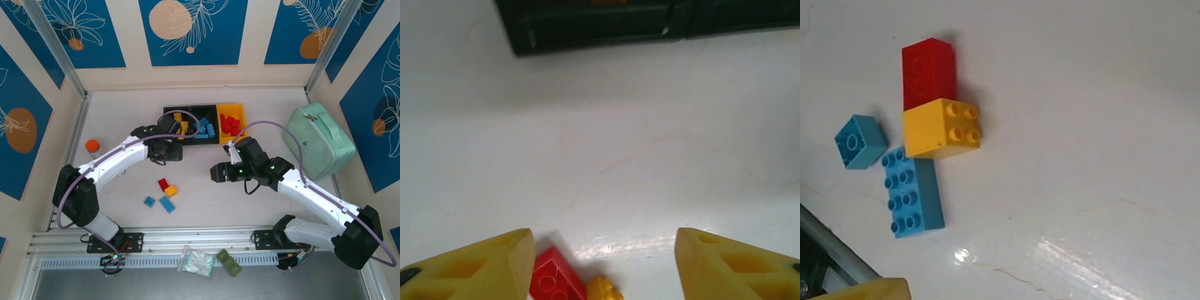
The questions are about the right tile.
What's the range from the camera to point [1140, 224]? Use a full sentence.
The depth of point [1140, 224] is 9.0 inches.

Say the depth of the small blue brick @ [861, 140]. Use a full sentence.
The camera sees the small blue brick @ [861, 140] at a depth of 13.9 inches.

what is distance of the long blue brick @ [913, 193] to the camera
Use a full sentence.
The camera is separated from the long blue brick @ [913, 193] by 12.3 inches.

